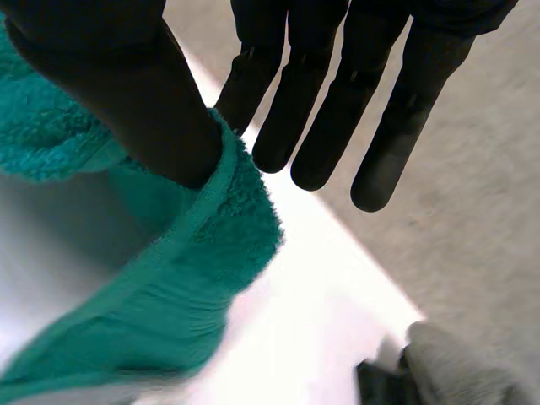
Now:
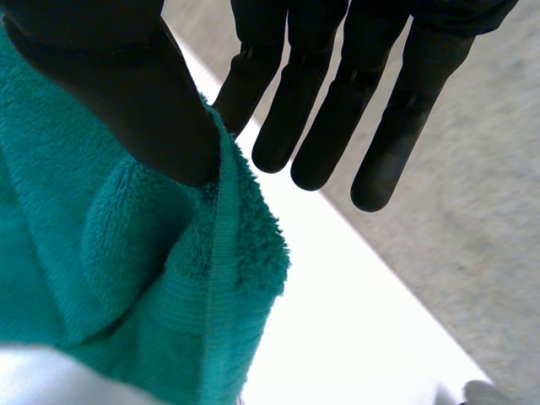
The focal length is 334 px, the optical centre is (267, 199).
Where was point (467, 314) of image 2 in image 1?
[418, 269]
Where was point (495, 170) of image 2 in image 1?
[448, 120]
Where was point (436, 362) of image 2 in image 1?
[385, 313]
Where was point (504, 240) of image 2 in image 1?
[455, 192]
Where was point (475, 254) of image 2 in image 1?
[427, 208]
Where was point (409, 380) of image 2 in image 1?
[355, 327]
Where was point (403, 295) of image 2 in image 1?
[356, 251]
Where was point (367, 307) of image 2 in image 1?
[316, 257]
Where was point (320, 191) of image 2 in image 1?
hidden
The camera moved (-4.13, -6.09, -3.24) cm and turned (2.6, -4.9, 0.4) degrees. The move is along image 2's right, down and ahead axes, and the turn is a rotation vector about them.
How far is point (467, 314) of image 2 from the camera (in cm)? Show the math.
Same point in image 1: (418, 269)
Lens distortion: small
Corrected for the turn = (418, 269) rotated by (-2.6, 4.9, -0.4) degrees = (456, 287)
Parallax in y = 287 - 314 = -27 px
Pixels from centre = 287 - 199 = 88 px
Depth = (focal length · move down - pixels from centre · move ahead) / parallax = (334 · (-6.09) - 88 · (-3.24)) / (-27) = (-2034.06 - (-285.12)) / (-27) = -1748.94 / (-27) = 64.8 cm
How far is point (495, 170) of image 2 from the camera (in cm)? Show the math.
Same point in image 1: (448, 120)
Lens distortion: small
Corrected for the turn = (448, 120) rotated by (-2.6, 4.9, -0.4) degrees = (484, 131)
Parallax in y = 131 - 170 = -39 px
Pixels from centre = 131 - 199 = -68 px
Depth = (focal length · move down - pixels from centre · move ahead) / parallax = (334 · (-6.09) - (-68) · (-3.24)) / (-39) = (-2034.06 - 220.32) / (-39) = -2254.38 / (-39) = 57.8 cm
